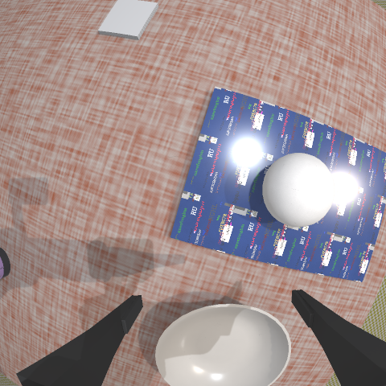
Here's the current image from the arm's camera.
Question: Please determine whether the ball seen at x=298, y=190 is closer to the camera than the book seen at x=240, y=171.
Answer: Yes.

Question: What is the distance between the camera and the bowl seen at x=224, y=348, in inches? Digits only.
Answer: 9.8

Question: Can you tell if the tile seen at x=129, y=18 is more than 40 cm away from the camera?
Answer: No.

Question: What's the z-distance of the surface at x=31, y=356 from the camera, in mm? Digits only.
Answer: 268

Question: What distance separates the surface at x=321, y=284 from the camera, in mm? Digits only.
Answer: 247

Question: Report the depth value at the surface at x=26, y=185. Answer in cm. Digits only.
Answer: 26.1

